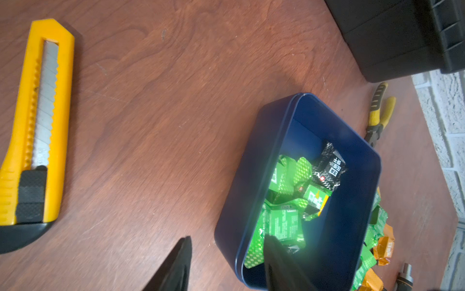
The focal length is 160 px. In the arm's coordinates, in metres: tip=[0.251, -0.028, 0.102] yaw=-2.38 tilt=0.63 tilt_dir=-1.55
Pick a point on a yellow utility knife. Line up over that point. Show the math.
Yellow utility knife: at (38, 120)
Where the gripper would land: (192, 196)
Error right in the image ≈ -0.113 m
Error up in the image ≈ 0.069 m
Image right, in the arm's axes = (cos(yaw), sin(yaw)) = (cos(-2.38), sin(-2.38)) = (-0.724, -0.690)
Image up, in the arm's axes = (-sin(yaw), cos(yaw)) = (0.690, -0.724)
Move = error right * image right + error up * image up = -0.113 * (-0.724, -0.690) + 0.069 * (0.690, -0.724) = (0.129, 0.028) m
New position = tip + move = (0.251, -0.028) + (0.129, 0.028) = (0.380, 0.000) m
Distance to move = sqrt(0.129^2 + 0.028^2) = 0.132 m
Already lined up (within 0.02 m)? 0.132 >= 0.02, so no
